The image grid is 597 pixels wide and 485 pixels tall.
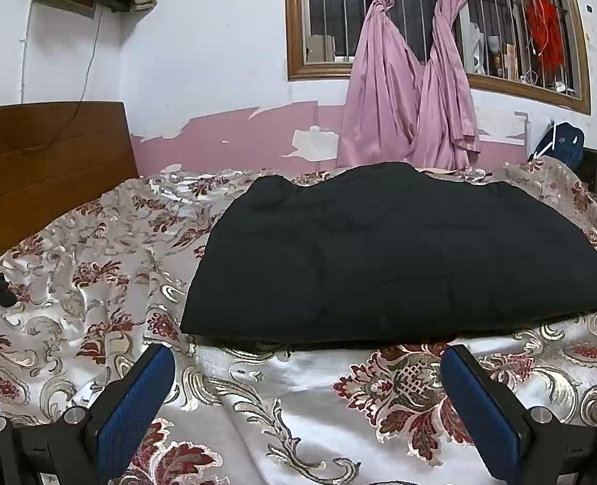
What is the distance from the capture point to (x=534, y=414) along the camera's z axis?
5.7 centimetres

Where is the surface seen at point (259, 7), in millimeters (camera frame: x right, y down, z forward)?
(-195, -1127, 1227)

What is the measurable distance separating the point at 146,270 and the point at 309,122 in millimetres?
1073

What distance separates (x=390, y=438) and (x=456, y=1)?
68.77 inches

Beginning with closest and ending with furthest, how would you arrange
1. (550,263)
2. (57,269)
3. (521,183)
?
(550,263) < (57,269) < (521,183)

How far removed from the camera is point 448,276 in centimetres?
27.4

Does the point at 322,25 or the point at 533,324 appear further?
the point at 322,25

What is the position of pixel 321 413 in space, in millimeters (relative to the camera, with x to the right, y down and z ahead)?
(19, 147, 248)

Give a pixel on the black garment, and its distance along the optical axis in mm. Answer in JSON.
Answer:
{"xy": [396, 253], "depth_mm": 291}

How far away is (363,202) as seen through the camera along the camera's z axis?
0.370m

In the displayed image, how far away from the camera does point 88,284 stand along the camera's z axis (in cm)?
55.7

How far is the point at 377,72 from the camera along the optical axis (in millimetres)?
1252

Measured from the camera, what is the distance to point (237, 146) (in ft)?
4.841

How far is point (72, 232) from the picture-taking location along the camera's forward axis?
855 mm

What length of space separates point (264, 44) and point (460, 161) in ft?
3.474

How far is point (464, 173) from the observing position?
4.139 feet

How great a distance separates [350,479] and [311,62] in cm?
151.5

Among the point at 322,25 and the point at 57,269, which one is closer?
the point at 57,269
